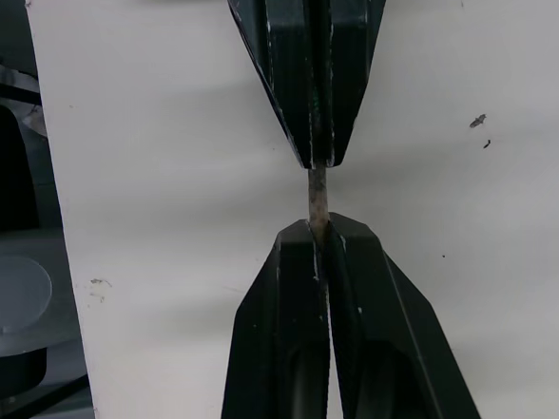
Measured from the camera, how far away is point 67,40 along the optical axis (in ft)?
0.47

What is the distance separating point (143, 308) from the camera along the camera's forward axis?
0.456 feet

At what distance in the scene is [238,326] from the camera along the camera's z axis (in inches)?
2.59

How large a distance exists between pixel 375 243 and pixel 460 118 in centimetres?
9.4

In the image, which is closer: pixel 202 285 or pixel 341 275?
pixel 341 275

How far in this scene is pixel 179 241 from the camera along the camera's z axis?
140 millimetres

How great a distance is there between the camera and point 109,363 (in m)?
0.14

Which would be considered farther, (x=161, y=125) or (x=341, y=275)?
(x=161, y=125)

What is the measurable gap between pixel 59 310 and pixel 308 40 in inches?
11.47

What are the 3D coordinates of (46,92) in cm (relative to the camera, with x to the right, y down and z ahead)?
(-9.1, -4.6, 14.2)

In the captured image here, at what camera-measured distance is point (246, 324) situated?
66 millimetres

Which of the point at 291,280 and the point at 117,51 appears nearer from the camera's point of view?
the point at 291,280

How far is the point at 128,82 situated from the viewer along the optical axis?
0.14 m

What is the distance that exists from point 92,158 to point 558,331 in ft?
0.62

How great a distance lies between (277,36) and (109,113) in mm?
100

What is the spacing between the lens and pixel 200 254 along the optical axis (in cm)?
14.0

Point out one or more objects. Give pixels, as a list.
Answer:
- lace (316, 194)

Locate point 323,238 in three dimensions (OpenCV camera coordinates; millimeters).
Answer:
(11, 7, 90)
